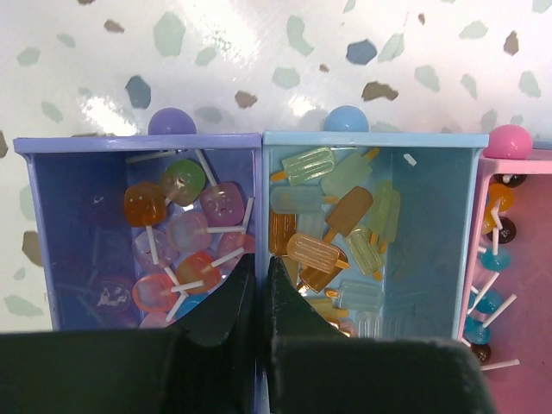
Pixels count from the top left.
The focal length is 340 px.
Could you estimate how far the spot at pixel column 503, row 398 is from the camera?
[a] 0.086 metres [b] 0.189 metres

b

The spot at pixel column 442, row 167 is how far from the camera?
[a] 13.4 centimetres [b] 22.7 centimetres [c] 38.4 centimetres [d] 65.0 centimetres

a

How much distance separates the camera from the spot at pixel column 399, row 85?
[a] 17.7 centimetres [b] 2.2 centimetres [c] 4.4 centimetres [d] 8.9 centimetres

a

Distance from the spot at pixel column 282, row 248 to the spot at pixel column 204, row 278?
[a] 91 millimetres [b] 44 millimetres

b

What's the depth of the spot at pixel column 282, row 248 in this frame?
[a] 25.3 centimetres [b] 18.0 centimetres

b

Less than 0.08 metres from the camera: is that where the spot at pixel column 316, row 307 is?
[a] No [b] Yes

a

